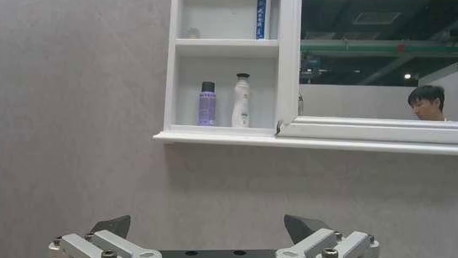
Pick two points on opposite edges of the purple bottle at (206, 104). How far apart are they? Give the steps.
True span ≈ 11.5 cm
Opposite edges: (206, 125), (208, 82)
Span in pixels = sqrt((208 - 206)^2 + (125 - 82)^2) = 43 px
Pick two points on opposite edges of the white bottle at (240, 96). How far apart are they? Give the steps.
True span ≈ 14.0 cm
Opposite edges: (240, 73), (240, 127)
Span in pixels = 127 - 73 = 54 px
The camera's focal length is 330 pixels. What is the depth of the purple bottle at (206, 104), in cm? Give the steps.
Depth = focal length * true span / span in pixels = 330 * 11.5 / 43 = 88.3 cm
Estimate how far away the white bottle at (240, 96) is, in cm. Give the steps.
Depth = focal length * true span / span in pixels = 330 * 14.0 / 54 = 85.6 cm
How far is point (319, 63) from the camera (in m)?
0.799
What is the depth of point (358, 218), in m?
0.840
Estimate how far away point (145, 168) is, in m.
0.925
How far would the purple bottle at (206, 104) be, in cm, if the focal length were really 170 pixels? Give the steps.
Depth = focal length * true span / span in pixels = 170 * 11.5 / 43 = 45.5 cm
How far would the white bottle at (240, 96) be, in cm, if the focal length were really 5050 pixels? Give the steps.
Depth = focal length * true span / span in pixels = 5050 * 14.0 / 54 = 1309.3 cm
